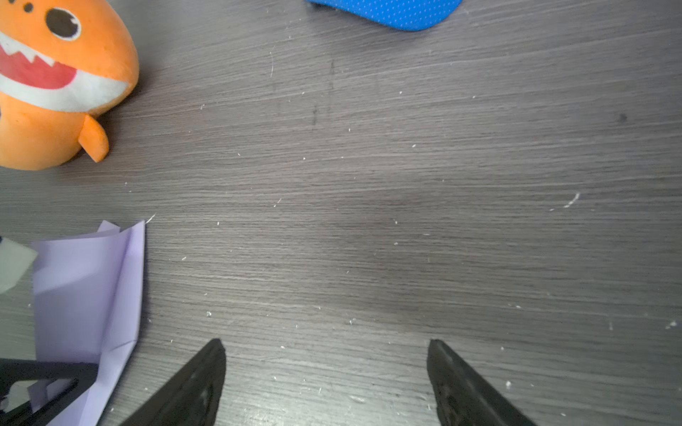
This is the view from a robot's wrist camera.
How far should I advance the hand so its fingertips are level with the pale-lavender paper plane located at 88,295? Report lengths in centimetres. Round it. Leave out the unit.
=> 11
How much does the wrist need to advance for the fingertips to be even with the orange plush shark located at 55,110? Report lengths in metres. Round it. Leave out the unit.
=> 0.20
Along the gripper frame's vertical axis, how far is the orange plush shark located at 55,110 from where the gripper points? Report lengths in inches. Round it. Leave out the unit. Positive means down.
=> -3
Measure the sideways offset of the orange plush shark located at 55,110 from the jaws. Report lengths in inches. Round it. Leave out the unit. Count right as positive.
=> -10
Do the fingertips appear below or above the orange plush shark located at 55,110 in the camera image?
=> Below
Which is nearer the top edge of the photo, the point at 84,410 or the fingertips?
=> The fingertips
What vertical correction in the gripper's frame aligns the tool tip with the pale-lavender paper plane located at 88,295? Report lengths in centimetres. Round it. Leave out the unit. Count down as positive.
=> 8
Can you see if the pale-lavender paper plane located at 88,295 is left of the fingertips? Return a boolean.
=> True
